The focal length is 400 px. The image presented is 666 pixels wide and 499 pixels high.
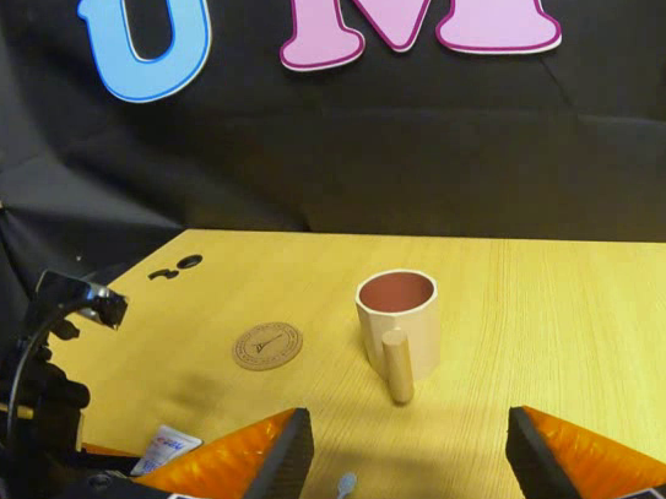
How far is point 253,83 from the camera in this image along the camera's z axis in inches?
20.65

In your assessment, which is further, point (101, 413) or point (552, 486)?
point (101, 413)

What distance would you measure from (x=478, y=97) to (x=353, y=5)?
0.21m

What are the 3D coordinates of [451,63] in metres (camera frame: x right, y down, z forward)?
(0.137, -0.261, 0.418)

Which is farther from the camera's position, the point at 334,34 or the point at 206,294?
the point at 206,294

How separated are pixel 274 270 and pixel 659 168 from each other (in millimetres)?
614

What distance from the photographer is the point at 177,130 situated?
0.63 metres

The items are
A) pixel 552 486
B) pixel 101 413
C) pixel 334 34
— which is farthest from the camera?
pixel 334 34

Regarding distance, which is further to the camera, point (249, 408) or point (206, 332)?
point (206, 332)

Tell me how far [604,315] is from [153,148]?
2.582 ft

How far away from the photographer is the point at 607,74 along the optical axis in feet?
1.14

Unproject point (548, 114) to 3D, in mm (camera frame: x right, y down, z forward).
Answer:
(265, -196, 416)

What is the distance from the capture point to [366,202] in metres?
0.62

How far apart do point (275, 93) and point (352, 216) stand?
0.854 feet

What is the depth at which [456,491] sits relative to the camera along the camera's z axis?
0.24m

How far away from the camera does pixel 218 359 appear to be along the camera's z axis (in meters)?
0.46

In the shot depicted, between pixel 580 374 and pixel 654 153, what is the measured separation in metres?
0.35

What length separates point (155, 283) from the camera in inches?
26.91

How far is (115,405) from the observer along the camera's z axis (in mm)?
397

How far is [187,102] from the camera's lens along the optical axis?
58.2cm

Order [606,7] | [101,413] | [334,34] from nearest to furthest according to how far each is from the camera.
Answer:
[606,7], [101,413], [334,34]

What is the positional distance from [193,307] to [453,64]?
1.756 feet

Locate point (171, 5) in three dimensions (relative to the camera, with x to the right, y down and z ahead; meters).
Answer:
(-0.269, -0.409, 0.453)
